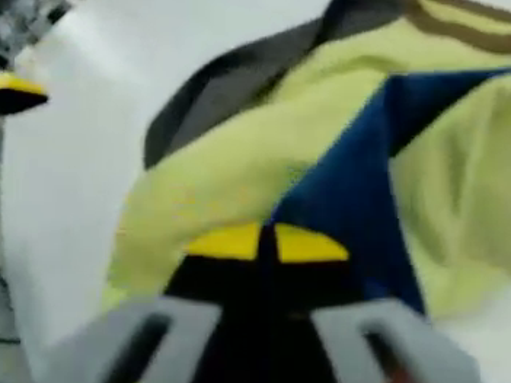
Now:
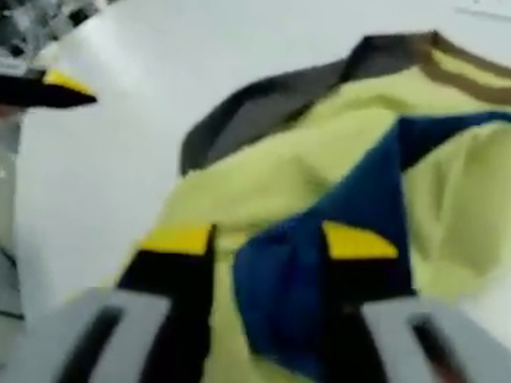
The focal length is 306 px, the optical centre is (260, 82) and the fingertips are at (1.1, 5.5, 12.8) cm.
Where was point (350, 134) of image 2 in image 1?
[330, 105]
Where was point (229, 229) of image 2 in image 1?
[195, 229]
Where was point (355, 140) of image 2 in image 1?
[337, 111]
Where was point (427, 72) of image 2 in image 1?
[416, 23]
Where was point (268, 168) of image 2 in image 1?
[237, 153]
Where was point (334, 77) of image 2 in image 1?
[308, 40]
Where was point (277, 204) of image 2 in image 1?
[249, 196]
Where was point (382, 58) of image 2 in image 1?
[361, 13]
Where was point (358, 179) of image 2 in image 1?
[341, 159]
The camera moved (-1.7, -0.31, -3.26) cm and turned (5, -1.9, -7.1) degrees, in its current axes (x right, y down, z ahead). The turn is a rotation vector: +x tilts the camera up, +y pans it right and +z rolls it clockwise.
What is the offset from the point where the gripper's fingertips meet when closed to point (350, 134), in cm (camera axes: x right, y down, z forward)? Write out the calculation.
Match in image 1: (330, 105)
Lens distortion: too large to triangulate
Estimated depth ≈ 20.0 cm
Right of the camera ≈ 6.1 cm
Down from the camera ≈ 3.5 cm
From the fingertips = (right, down, depth) − fingertips = (6.1, 3.5, 20.0) − (1.1, 5.5, 12.8) = (5.0, -2.0, 7.2) cm
Between the fingers? no
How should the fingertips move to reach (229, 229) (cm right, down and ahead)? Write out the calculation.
Match in image 1: (195, 229)
Lens distortion: too large to triangulate
Estimated depth ≈ 15.5 cm
Right of the camera ≈ -1.7 cm
Down from the camera ≈ 8.1 cm
From the fingertips = (right, down, depth) − fingertips = (-1.7, 8.1, 15.5) − (1.1, 5.5, 12.8) = (-2.8, 2.6, 2.7) cm
Between the fingers? no
